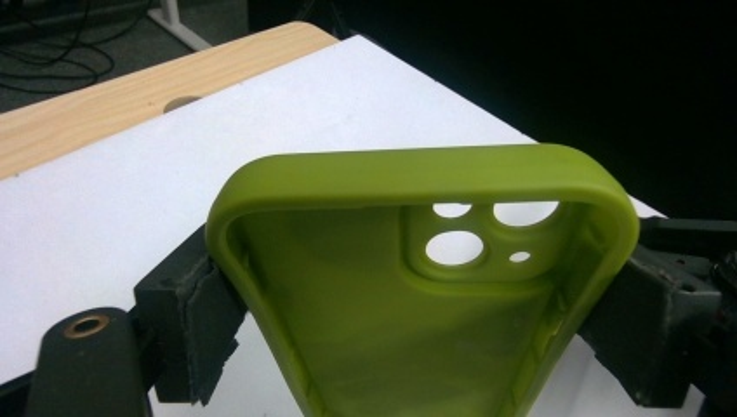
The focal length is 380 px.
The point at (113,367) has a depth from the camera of 54 mm.
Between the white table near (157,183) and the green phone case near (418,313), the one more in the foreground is the green phone case.
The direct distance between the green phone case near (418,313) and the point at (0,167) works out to 364 mm.
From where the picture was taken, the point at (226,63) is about 436 mm away.
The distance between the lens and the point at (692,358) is 65 mm.
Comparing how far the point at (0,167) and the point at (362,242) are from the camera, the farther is the point at (0,167).
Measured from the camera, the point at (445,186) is 61 mm away.
